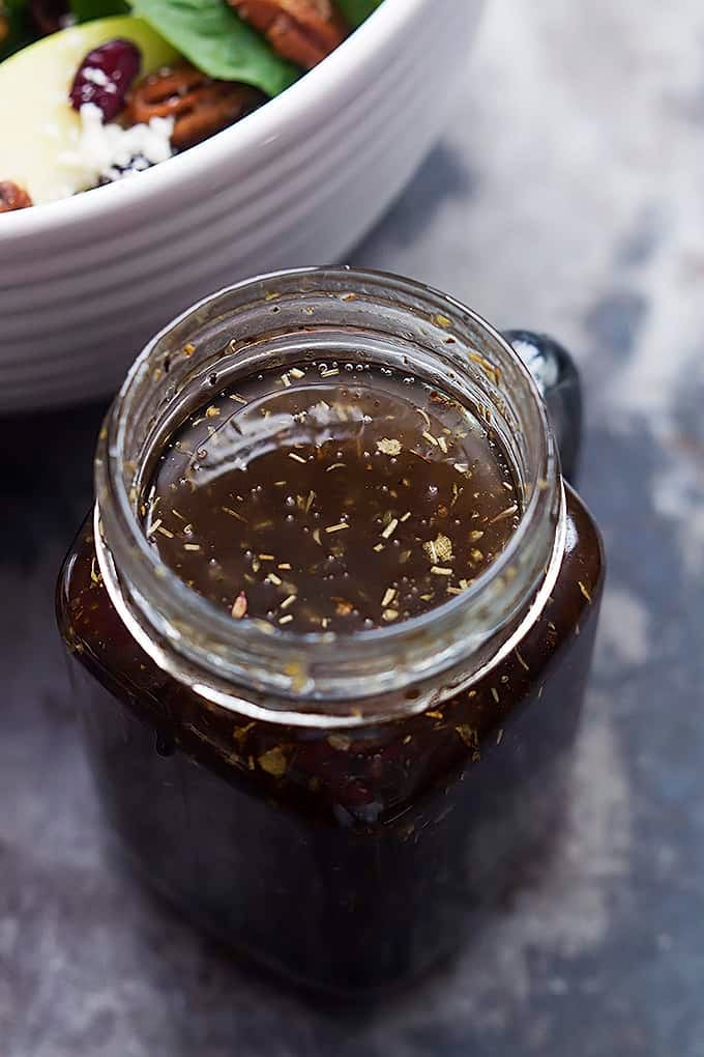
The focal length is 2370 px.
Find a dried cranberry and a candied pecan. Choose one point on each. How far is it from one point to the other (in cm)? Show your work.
Dried cranberry: at (106, 76), depth ≈ 42.1 cm
Candied pecan: at (191, 103), depth ≈ 42.7 cm
Difference in the image plane ≈ 1.5 cm
Depth difference = 42.7 − 42.1 = 0.6 cm
Total distance = √(difference in the image plane² + depth difference²) = √(1.5² + 0.6²) = 1.6 cm
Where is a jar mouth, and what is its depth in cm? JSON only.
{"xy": [323, 651], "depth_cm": 33.8}
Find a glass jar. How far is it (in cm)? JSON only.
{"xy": [331, 723], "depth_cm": 35.7}
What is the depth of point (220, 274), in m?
0.408
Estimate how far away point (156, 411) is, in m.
0.378
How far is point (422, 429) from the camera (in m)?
0.382
